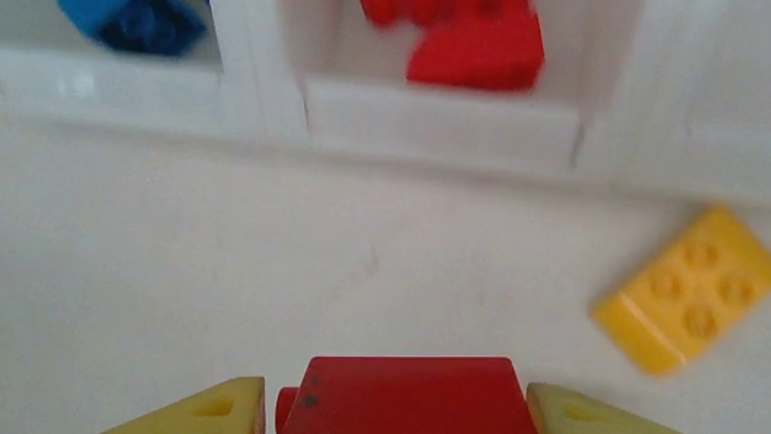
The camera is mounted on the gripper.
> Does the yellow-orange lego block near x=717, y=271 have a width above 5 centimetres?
No.
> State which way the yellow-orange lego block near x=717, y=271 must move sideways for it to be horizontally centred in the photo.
Left.
